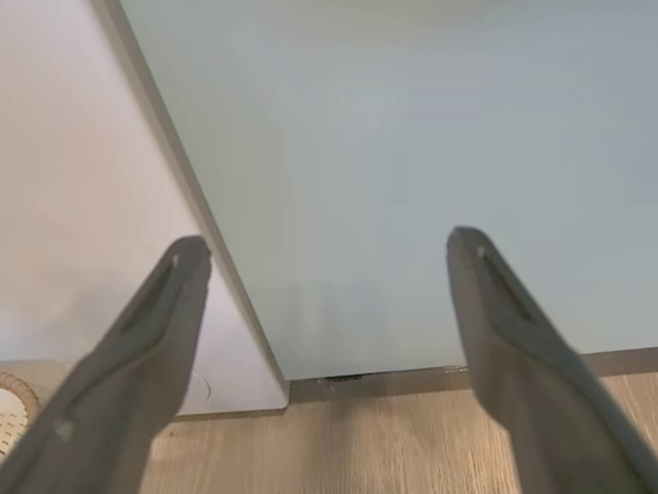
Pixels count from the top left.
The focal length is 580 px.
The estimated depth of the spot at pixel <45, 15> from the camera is 0.23 m.
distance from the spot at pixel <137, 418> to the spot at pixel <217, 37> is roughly 0.20 m
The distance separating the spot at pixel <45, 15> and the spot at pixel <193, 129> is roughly 0.08 m.
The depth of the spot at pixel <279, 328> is 0.42 m.
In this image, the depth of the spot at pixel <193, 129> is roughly 0.28 m.
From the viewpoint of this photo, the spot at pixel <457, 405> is 0.53 m away.
